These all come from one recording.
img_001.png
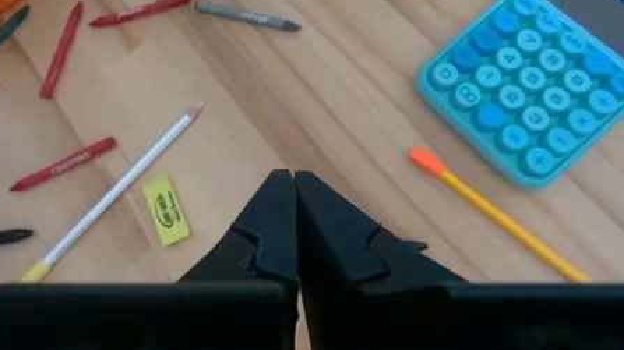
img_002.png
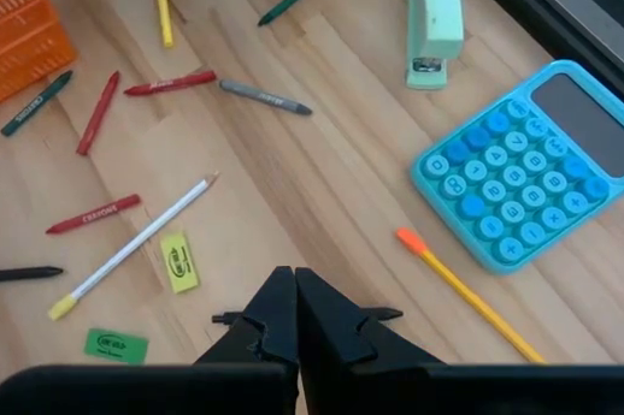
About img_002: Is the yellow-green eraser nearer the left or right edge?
left
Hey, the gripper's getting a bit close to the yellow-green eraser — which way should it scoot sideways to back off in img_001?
right
